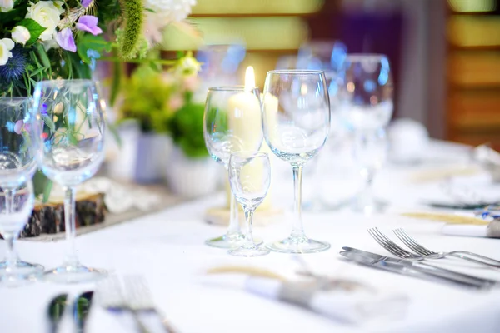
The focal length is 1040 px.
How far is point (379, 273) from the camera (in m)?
1.089
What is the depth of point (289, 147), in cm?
118.3
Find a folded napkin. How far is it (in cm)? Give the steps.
Position in the image: (317, 295)
Edge pixels: (205, 275), (405, 310)
Size in the image = √((405 - 205)² + (310 - 275)²) = 203 px
Physical size ≈ 19.2 cm
Distance = focal length · physical size / size in the image = 1040 · 19.2 / 203 = 98.4 cm
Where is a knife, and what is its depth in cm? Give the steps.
Position in the image: (416, 266)
Edge pixels: (341, 253), (497, 283)
Size in the image = √((497 - 341)² + (283 - 253)²) = 159 px
Physical size ≈ 16.8 cm
Distance = focal length · physical size / size in the image = 1040 · 16.8 / 159 = 109.9 cm
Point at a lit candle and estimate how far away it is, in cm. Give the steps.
Position in the image: (247, 122)
Edge pixels: (247, 67), (261, 209)
Size in the image = √((261 - 247)² + (209 - 67)²) = 143 px
Physical size ≈ 17.0 cm
Distance = focal length · physical size / size in the image = 1040 · 17.0 / 143 = 123.6 cm
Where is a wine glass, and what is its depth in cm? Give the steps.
Position in the image: (69, 155)
Edge pixels: (67, 80), (74, 281)
Size in the image = √((74 - 67)² + (281 - 80)²) = 201 px
Physical size ≈ 20.9 cm
Distance = focal length · physical size / size in the image = 1040 · 20.9 / 201 = 108.1 cm
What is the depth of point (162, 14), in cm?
129.2
